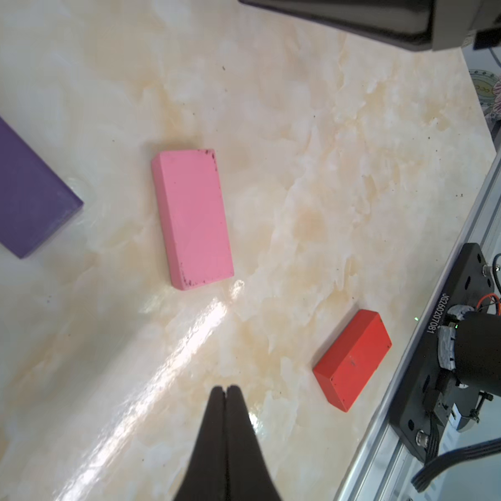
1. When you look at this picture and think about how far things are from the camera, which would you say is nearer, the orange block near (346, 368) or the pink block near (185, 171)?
the pink block
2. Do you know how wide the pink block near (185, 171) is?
approx. 3.1 centimeters
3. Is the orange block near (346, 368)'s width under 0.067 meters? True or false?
true
